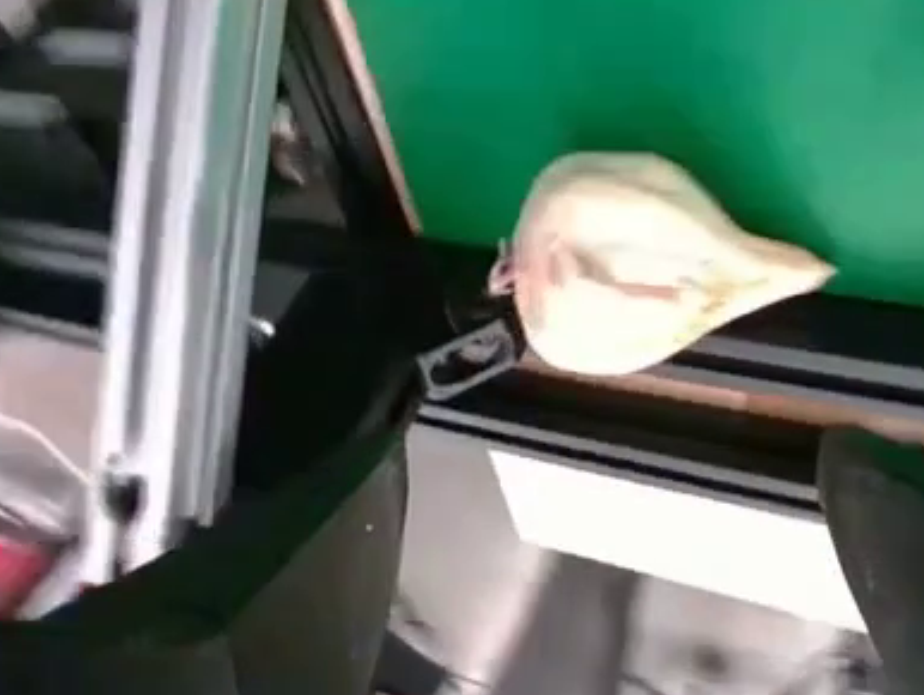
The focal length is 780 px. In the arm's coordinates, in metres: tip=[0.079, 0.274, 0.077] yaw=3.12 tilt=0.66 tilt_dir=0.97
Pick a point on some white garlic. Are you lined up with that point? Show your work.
White garlic: at (647, 264)
Spot straight below the gripper: (758, 135)
Offset right in the image ~ -0.012 m
Offset up in the image ~ -0.010 m
Image right, in the arm's axes = (cos(yaw), sin(yaw)) = (cos(3.12), sin(3.12)) = (-1.000, 0.022)
Image up, in the arm's axes = (-sin(yaw), cos(yaw)) = (-0.022, -1.000)
Move = offset right * image right + offset up * image up = -0.012 * (-1.000, 0.022) + (-0.010) * (-0.022, -1.000) = (0.012, 0.010) m
Goal = tip + move = (0.079, 0.274) + (0.012, 0.010) = (0.091, 0.284) m
Length of the move = sqrt(0.012**2 + 0.010**2) = 0.016 m
Lined up (within 0.02 m)? 0.016 < 0.02, so yes
